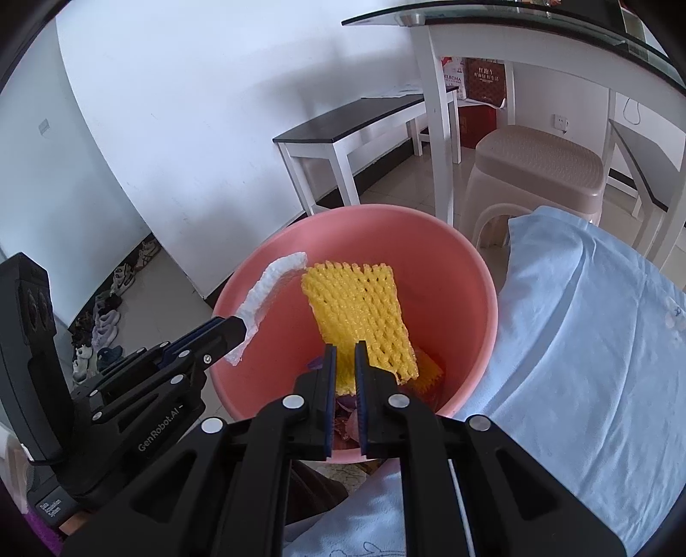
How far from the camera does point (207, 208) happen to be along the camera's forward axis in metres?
0.770

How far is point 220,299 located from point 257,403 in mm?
97

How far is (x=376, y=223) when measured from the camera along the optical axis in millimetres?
255

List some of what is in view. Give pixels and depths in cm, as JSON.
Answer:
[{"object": "pink basin", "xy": [480, 273], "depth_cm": 16.9}]

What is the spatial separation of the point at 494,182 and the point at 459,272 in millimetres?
321

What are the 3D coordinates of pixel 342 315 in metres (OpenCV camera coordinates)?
(-0.001, 0.018, 0.142)

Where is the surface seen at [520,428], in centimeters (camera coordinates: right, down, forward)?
(11.6, 9.6, 12.5)

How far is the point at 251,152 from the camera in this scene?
79.6 centimetres

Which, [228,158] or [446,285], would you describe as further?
[228,158]

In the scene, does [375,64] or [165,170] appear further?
[375,64]

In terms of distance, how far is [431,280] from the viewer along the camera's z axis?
0.833 feet

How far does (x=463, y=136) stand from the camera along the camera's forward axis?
4.322ft

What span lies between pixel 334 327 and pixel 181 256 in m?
0.837

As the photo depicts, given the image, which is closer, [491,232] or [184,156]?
[491,232]

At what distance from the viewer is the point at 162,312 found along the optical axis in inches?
43.09

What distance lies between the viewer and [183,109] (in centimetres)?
55.1

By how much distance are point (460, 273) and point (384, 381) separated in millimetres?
140

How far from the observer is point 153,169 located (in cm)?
57.8
